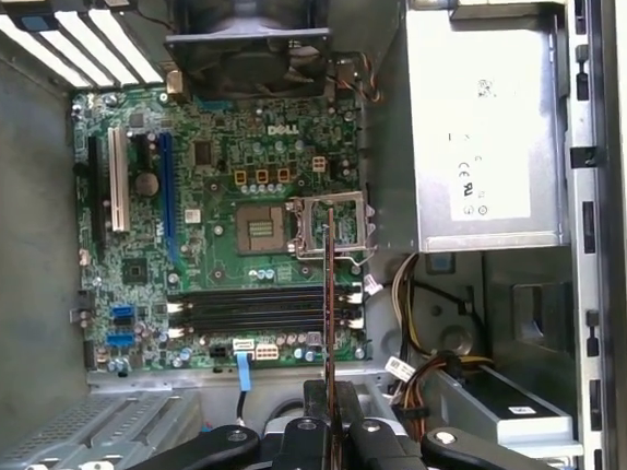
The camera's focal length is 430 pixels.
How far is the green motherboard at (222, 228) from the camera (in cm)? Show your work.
Physical size ≈ 24.6 cm
Opposite edges: (79, 232), (367, 225)
Apparent size = √((367 - 79)² + (232 - 225)²) = 288 px
Distance = focal length × physical size / apparent size = 430 × 24.6 / 288 = 36.7 cm
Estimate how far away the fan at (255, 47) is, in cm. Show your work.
Physical size ≈ 8.9 cm
Opposite edges: (167, 47), (328, 47)
Apparent size = 328 - 167 = 161 px
Distance = focal length × physical size / apparent size = 430 × 8.9 / 161 = 23.8 cm
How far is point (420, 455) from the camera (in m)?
0.105
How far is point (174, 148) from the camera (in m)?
0.371
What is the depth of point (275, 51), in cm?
25.4
